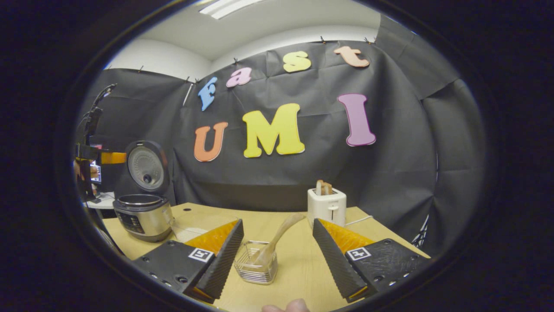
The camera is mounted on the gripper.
From the viewpoint of this photo, the toaster at pixel (326,207) is 43.6cm away.
From the viewpoint of this photo, the spot at pixel (349,178) is 60.9cm away.
From the viewpoint of this photo, the spot at pixel (350,141) is 57.1cm away.
